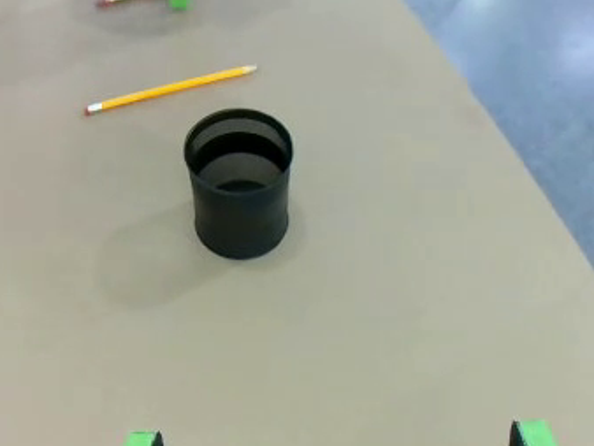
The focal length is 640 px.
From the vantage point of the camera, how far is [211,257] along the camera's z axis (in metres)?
0.539

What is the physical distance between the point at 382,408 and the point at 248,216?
0.181m

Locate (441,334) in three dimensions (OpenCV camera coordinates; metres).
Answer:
(0.119, 0.092, 0.511)

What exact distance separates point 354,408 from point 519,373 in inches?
5.63

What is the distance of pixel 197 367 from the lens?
48.7cm

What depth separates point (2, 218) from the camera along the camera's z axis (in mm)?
549

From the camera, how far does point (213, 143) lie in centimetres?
51.0

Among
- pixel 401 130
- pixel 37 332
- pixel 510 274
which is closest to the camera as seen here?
pixel 37 332

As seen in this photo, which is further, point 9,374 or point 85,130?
point 85,130

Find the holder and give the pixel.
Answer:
[236, 185]

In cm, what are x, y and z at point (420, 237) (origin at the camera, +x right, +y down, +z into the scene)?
(11.0, 1.3, 56.0)

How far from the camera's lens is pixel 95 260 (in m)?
0.531

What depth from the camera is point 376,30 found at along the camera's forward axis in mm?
706

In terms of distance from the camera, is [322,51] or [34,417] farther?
[322,51]

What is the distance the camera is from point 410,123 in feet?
2.077

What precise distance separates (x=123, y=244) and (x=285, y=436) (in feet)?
0.708

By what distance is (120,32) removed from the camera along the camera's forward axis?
68.5 cm

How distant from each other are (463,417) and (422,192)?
0.706 feet
